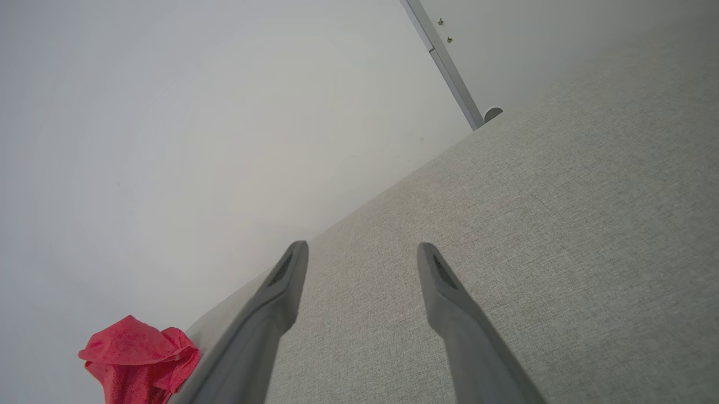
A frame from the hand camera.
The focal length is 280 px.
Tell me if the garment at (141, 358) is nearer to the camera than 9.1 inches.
no
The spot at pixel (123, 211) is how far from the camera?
27.2 inches
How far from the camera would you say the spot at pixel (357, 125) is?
23.7 inches
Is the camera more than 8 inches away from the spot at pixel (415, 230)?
yes
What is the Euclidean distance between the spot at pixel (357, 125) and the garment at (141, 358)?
21.8 inches
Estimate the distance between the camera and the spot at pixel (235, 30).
19.8 inches
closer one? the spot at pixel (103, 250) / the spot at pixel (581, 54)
the spot at pixel (581, 54)
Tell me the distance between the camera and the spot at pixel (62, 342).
34.4 inches
